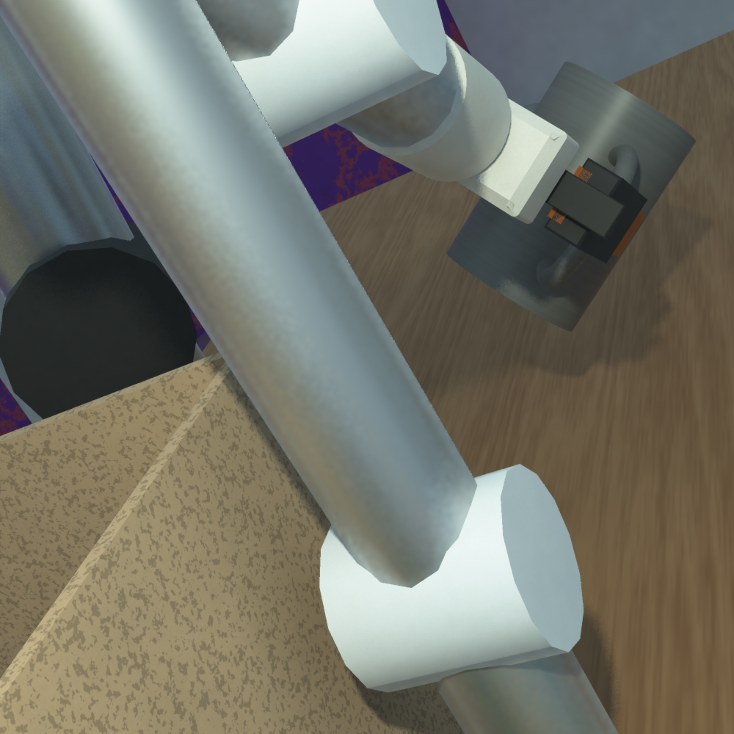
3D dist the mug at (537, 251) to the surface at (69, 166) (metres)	0.259
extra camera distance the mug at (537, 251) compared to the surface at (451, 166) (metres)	0.165
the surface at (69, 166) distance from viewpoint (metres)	0.665
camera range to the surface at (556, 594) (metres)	0.350
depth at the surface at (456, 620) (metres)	0.336
